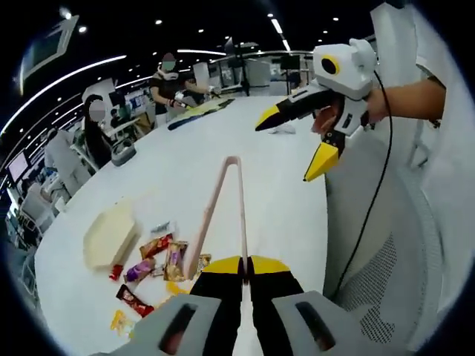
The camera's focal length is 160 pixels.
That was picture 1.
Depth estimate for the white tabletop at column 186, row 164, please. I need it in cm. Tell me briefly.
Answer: 53.2 centimeters.
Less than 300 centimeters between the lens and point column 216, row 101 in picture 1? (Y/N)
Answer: Y
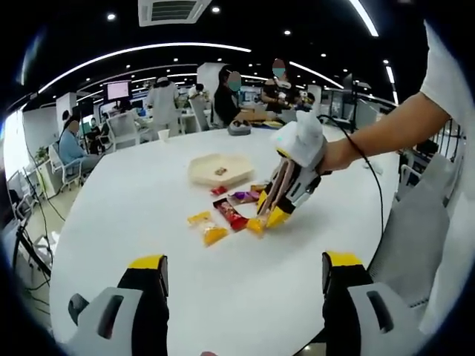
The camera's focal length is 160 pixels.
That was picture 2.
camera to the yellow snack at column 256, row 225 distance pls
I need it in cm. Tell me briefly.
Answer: Somewhere near 29.2 centimeters.
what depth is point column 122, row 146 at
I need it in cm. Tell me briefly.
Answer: Depth: 165.4 centimeters.
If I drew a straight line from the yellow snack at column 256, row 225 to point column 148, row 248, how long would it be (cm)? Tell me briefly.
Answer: Estimated: 21.6 centimeters.
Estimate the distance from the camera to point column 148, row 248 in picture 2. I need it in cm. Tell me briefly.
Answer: Roughly 24.2 centimeters.
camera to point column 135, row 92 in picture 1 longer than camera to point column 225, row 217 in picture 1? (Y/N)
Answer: Y
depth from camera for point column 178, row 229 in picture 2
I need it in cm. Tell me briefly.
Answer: About 29.3 centimeters.
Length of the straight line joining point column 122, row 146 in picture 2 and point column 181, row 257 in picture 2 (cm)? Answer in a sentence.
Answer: The distance is about 217.0 centimeters.
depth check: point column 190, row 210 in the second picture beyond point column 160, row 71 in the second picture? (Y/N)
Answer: N
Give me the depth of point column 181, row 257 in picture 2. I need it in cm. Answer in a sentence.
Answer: That's 23.6 centimeters.
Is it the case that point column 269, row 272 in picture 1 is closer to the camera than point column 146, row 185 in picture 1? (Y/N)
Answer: Y
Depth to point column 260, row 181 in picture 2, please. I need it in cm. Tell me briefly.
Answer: Maybe 46.6 centimeters.
